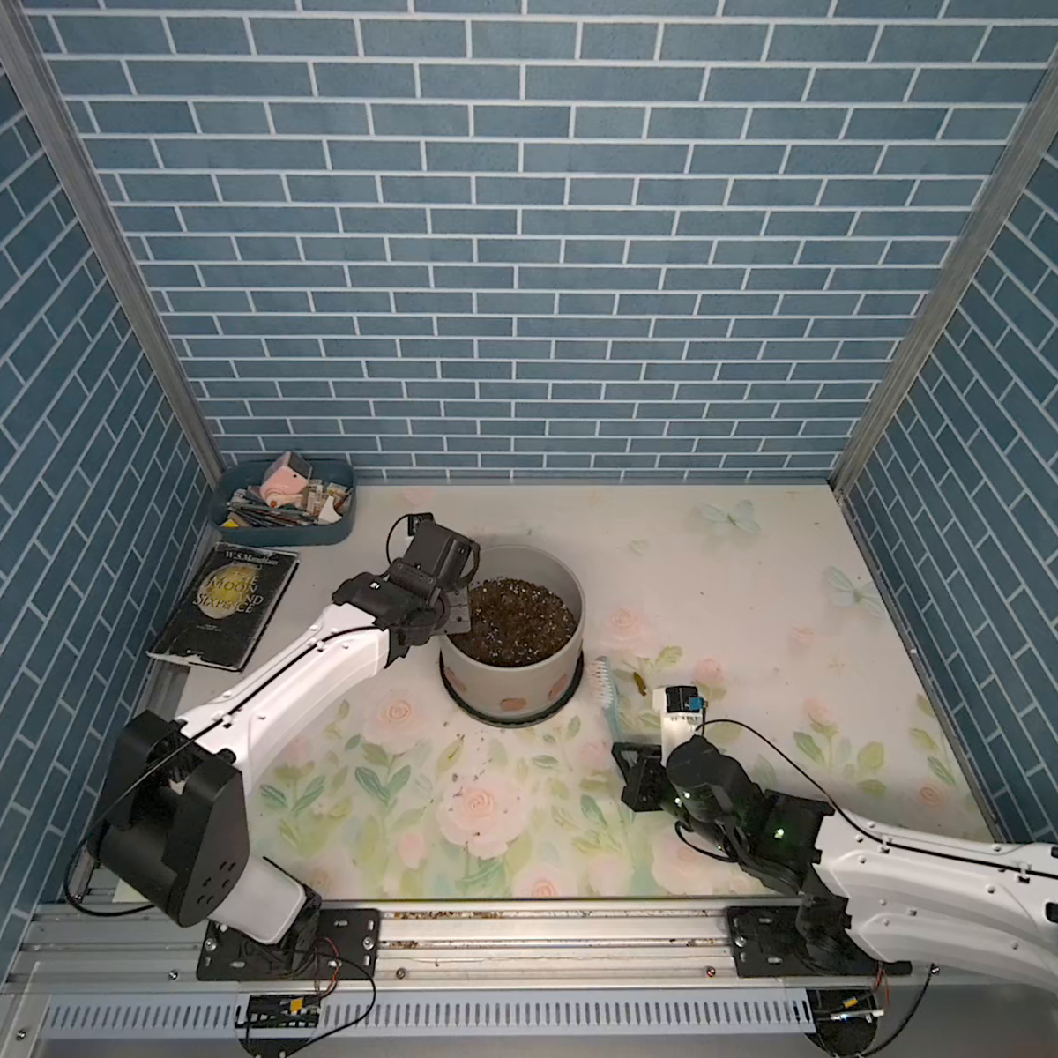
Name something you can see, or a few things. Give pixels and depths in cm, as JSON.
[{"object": "white ceramic pot with soil", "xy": [524, 652], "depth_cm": 88.5}, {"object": "black book gold cover", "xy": [222, 616], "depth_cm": 101.9}, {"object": "aluminium front rail", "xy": [571, 976], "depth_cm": 74.1}, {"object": "teal stationery tray", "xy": [259, 504], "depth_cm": 114.8}]
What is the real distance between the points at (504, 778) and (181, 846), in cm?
51.7
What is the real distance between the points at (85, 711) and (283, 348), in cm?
60.1
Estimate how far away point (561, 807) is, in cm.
85.8
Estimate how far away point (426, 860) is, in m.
0.815
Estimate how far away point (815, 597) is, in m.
1.082
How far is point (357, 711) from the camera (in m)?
0.939
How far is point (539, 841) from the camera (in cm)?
82.8
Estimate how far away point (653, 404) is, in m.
1.133
